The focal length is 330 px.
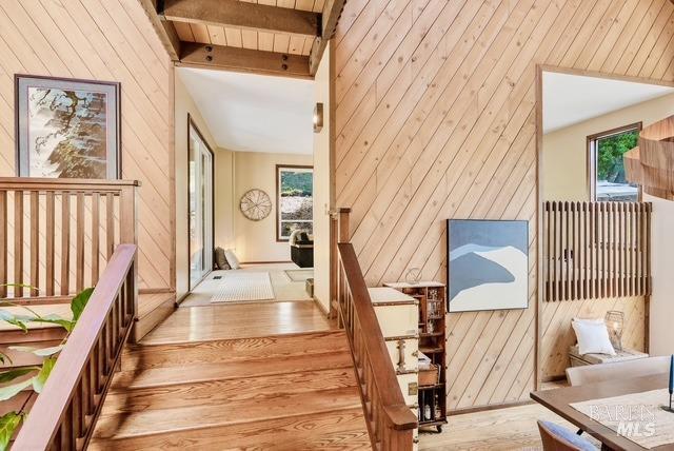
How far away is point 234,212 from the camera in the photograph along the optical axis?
7.55m

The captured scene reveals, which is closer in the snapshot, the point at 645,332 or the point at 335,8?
the point at 335,8

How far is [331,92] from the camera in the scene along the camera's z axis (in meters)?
3.03

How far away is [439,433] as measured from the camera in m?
3.06

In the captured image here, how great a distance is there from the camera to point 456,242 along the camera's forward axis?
3367 millimetres

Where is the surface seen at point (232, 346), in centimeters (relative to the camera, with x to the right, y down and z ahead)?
(-74, 85, 232)

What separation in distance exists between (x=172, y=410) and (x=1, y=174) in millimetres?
2750

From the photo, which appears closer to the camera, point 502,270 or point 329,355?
point 329,355

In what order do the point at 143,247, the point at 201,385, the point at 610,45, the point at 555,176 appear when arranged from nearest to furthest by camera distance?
the point at 201,385 < the point at 143,247 < the point at 610,45 < the point at 555,176

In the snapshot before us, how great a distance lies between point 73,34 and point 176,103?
3.34 feet

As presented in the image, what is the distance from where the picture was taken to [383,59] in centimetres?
323

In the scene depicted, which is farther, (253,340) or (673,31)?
(673,31)

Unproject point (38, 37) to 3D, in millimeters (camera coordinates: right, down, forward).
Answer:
(-2723, -1714, 2994)

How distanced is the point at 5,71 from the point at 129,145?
1168mm

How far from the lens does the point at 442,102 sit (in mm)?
3385

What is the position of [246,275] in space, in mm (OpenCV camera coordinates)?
(-1526, 848, 5566)

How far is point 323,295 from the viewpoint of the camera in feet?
10.4

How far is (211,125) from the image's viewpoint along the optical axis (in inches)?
216

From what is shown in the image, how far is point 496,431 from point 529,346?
0.99m

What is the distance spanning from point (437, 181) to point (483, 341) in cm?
176

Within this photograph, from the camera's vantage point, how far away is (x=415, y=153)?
3326 millimetres

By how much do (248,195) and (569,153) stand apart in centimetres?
641

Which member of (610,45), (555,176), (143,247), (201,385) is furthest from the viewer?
(555,176)
